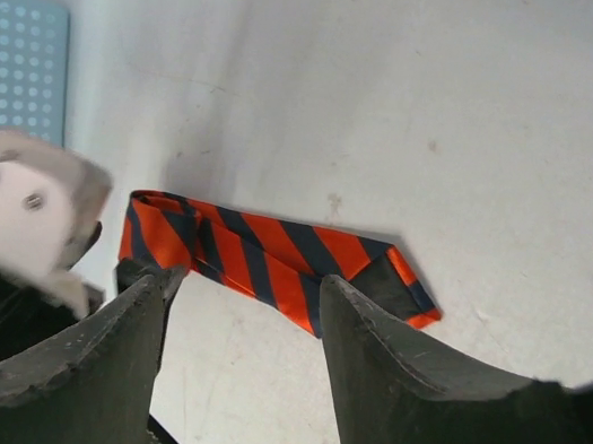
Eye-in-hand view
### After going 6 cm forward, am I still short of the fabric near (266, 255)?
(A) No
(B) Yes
B

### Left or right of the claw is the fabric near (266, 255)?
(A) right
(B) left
A

